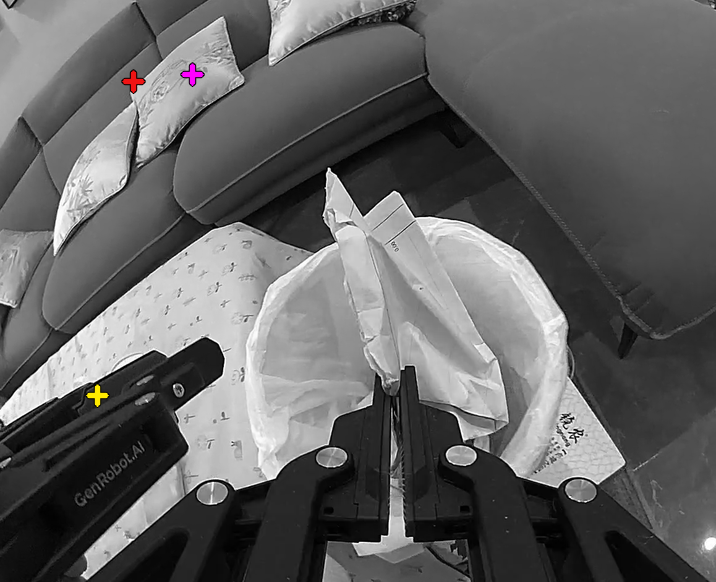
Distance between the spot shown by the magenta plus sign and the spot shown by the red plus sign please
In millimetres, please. The distance is about 429 mm.
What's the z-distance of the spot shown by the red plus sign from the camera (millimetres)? The spot shown by the red plus sign sits about 1075 mm away.
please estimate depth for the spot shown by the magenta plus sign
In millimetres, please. 892 mm, roughly.
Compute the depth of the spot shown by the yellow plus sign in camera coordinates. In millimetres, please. About 138 mm.
